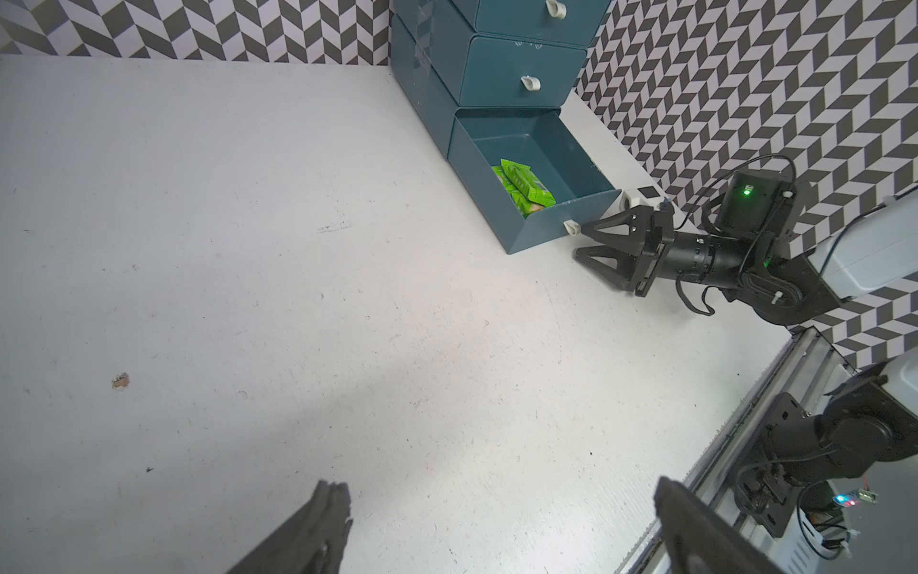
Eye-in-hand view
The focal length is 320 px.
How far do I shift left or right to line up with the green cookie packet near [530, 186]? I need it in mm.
right by 67 millimeters
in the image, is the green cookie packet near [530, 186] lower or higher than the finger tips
higher
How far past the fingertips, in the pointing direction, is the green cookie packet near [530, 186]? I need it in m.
0.415 meters
